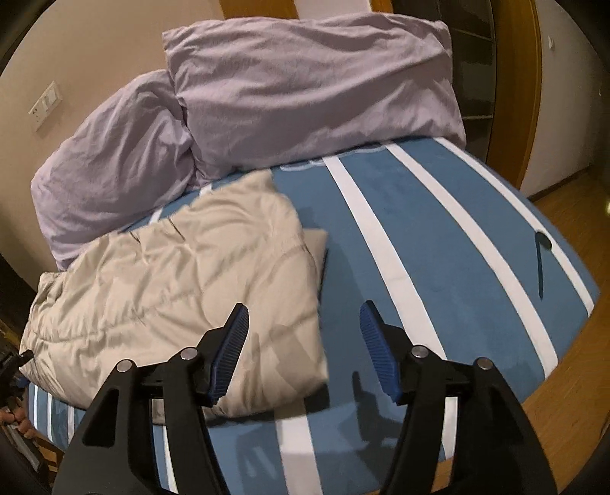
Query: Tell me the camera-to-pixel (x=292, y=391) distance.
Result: ~13.3 cm
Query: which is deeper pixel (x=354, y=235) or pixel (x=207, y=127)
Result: Pixel (x=207, y=127)
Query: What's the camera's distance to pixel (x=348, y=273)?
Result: ~24.6 cm
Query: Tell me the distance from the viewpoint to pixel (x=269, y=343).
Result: ~14.2 cm
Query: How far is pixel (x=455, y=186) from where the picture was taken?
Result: ~29.9 cm
